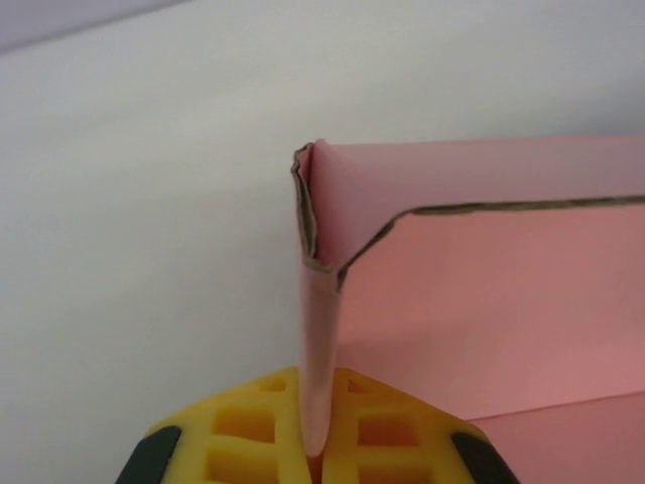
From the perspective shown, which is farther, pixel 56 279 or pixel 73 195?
pixel 73 195

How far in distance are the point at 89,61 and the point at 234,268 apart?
25.2cm

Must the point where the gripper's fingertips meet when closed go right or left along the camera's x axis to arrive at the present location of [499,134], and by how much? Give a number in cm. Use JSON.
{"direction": "right", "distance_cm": 11.7}

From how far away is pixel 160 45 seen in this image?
1.113 feet

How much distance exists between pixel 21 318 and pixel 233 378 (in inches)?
5.41

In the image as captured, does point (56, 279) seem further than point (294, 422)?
Yes

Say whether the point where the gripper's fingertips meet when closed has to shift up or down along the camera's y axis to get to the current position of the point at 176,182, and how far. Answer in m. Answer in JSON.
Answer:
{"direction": "up", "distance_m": 0.075}

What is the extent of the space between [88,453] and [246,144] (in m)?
0.202

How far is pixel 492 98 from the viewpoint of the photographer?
0.274 metres

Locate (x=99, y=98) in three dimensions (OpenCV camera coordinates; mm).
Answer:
(-178, -116, 316)

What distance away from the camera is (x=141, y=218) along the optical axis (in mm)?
257

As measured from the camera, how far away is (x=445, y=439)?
0.061 m

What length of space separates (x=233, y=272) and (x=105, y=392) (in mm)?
91

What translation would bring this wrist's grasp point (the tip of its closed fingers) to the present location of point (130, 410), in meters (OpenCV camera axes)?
(-0.099, 0.052, 0.108)

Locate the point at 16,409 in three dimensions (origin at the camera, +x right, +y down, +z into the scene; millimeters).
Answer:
(-160, 89, 207)

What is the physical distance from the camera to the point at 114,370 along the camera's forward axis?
0.211 m

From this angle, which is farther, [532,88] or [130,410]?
[532,88]

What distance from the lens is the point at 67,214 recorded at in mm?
264

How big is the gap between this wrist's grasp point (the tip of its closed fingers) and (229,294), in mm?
143

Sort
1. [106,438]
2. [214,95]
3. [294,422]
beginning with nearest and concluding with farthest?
[294,422], [106,438], [214,95]

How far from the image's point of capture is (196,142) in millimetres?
282

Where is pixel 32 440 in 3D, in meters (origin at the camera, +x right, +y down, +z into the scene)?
(-0.146, 0.101, 0.199)

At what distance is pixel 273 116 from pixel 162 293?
146 mm

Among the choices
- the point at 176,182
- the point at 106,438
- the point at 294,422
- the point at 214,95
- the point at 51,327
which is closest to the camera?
the point at 294,422

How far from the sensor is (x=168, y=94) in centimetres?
30.9

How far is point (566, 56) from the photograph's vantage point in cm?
28.5

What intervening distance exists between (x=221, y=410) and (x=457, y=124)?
25.0 cm
